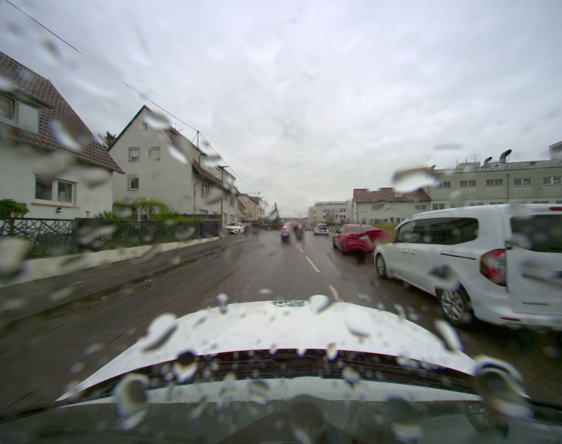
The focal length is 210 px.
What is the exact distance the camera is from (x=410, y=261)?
4.34 m

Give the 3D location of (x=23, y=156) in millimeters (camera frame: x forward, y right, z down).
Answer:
(8230, -10210, -2488)

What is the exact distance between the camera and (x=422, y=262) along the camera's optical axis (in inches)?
154

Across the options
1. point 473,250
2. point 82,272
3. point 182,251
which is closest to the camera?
point 473,250

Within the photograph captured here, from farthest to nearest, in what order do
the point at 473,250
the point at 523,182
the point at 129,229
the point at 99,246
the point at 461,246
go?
the point at 523,182, the point at 129,229, the point at 99,246, the point at 461,246, the point at 473,250

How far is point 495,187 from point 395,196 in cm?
1892

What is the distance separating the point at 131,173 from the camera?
20.6 meters

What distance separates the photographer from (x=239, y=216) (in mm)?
43909

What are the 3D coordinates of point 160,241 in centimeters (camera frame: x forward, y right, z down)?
(1179, -697, 114)

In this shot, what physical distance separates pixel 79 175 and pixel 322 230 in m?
22.7

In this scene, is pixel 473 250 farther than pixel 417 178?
No

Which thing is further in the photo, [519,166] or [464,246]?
[519,166]

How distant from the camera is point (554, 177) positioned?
137 feet

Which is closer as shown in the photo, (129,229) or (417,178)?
(129,229)

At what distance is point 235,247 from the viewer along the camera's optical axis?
1395 centimetres

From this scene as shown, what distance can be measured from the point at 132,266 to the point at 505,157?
224 feet

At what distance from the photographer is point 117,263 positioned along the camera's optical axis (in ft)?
24.8

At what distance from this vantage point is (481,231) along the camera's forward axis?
2842 millimetres

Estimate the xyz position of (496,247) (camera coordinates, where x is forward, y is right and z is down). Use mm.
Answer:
(2692, 2710, 343)

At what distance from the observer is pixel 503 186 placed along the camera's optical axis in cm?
4379

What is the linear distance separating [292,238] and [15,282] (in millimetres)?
13547

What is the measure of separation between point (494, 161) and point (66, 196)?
68640 mm

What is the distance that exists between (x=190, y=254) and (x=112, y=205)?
662cm
